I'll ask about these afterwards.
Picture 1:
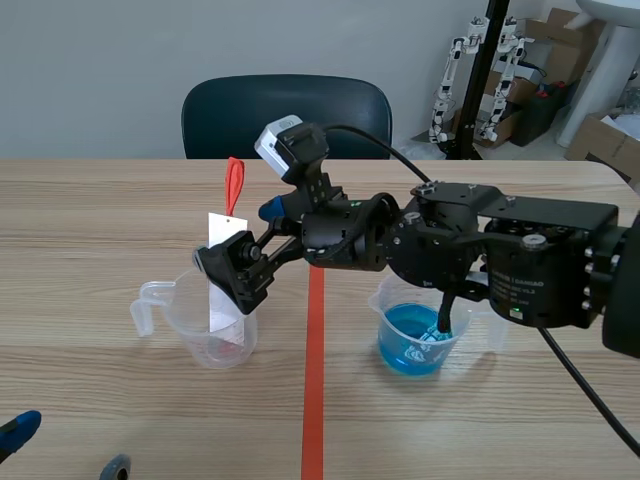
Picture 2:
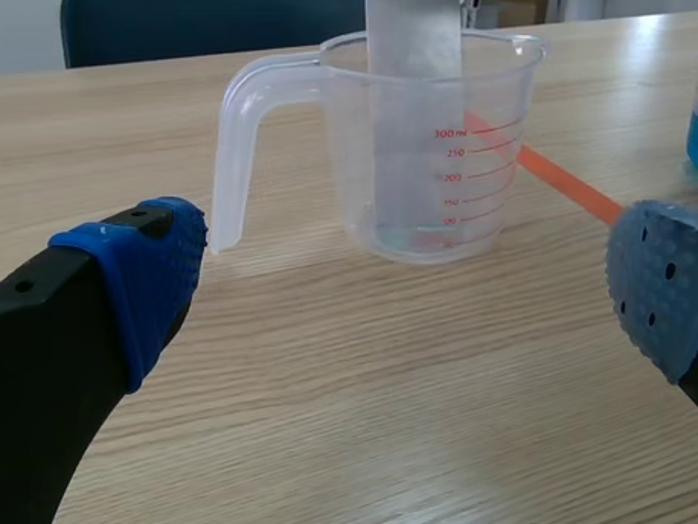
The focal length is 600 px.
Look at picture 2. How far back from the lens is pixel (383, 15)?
Estimated at 10.7 inches.
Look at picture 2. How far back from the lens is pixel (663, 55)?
It's about 22.5 inches away.
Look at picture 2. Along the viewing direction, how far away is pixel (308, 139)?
It's roughly 15.5 inches from the lens.
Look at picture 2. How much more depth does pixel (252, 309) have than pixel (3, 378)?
Approximately 6.7 inches.
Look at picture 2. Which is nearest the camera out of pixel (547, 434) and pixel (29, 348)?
Pixel (29, 348) is closer.
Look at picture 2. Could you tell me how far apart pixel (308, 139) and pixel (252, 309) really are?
My estimate is 7.3 inches.
